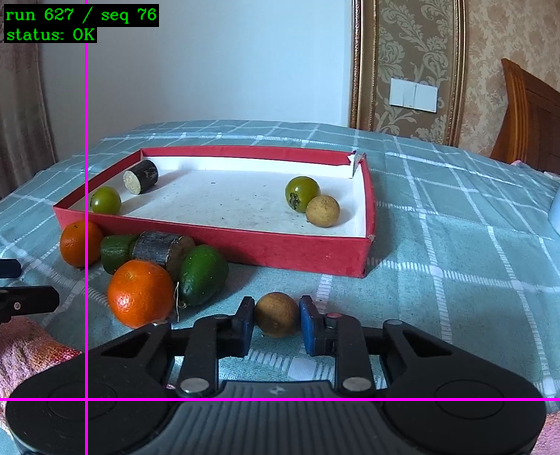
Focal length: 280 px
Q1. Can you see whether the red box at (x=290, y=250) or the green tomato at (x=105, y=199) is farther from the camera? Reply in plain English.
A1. The green tomato is the more distant one.

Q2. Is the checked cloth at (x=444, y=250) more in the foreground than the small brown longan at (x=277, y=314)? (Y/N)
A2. N

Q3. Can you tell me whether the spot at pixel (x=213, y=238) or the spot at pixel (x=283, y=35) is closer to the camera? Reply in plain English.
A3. It looks like the spot at pixel (x=213, y=238) is nearer.

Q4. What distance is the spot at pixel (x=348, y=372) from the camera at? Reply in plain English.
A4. It's roughly 6.0 cm from the lens.

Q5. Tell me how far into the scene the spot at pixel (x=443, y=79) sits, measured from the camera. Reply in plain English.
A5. 70.2 cm from the camera.

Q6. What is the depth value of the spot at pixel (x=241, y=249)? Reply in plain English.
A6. Around 19.5 cm.

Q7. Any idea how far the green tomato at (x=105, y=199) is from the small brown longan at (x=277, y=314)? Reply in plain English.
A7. 23.0 cm

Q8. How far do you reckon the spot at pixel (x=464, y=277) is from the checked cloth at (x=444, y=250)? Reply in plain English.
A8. That's roughly 3.8 cm.

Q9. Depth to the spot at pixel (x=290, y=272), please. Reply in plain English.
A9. Around 20.0 cm.

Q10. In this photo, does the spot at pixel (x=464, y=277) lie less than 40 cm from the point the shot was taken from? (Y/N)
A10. Y

